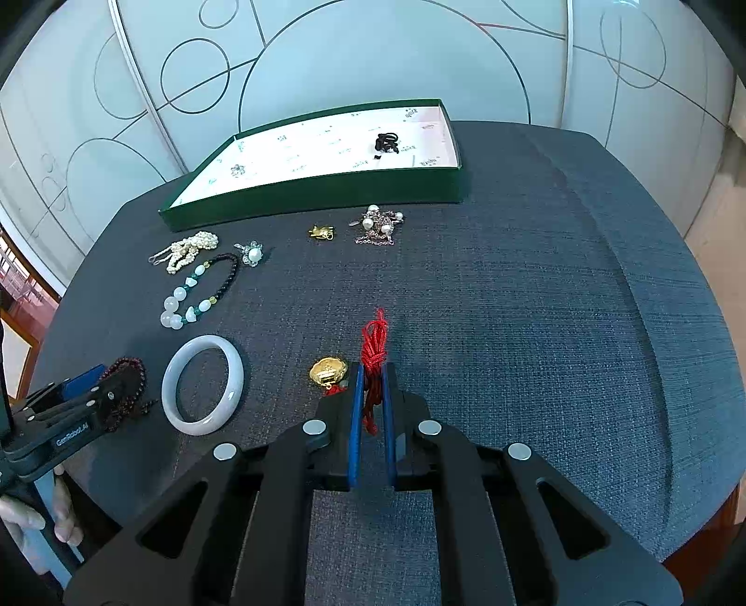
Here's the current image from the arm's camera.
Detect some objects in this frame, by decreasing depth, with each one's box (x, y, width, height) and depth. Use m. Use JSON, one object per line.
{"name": "black cord", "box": [375, 133, 24, 21], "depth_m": 0.292}
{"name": "gold pendant", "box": [308, 225, 26, 15], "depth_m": 0.220}
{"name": "green box tray", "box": [159, 99, 304, 133], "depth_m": 0.214}
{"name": "silver pearl necklace", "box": [349, 205, 55, 41], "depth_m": 0.212}
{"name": "white pearl earring", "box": [234, 241, 29, 26], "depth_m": 0.209}
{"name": "black and white bead bracelet", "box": [160, 253, 80, 77], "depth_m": 0.191}
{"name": "gold pendant", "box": [309, 357, 39, 33], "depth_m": 0.150}
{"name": "white jade bangle", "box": [161, 335, 83, 101], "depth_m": 0.137}

